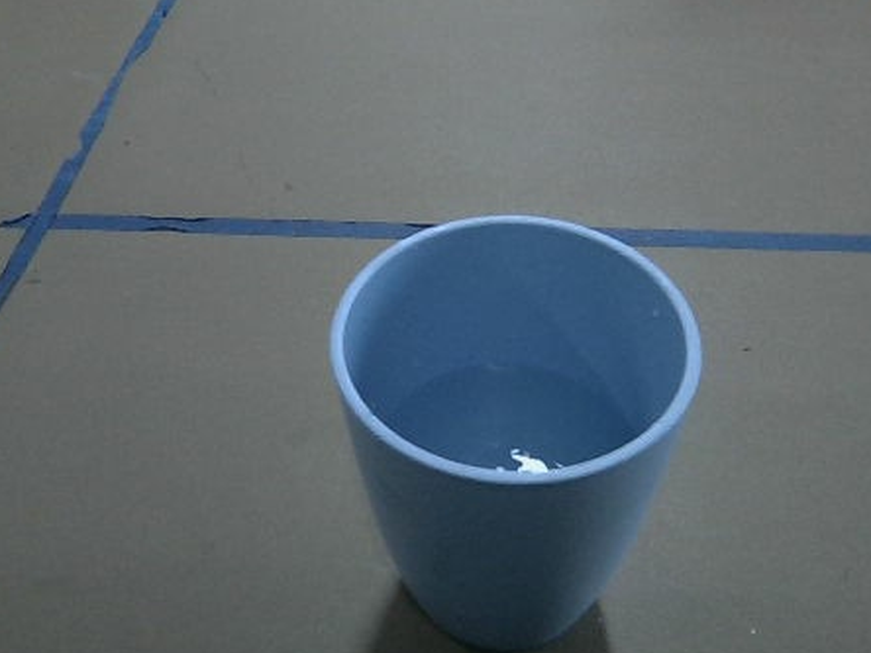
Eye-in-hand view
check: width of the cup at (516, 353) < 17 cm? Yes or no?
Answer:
Yes
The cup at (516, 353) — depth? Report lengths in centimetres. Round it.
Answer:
25 cm
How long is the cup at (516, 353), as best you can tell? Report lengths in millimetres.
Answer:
109 mm
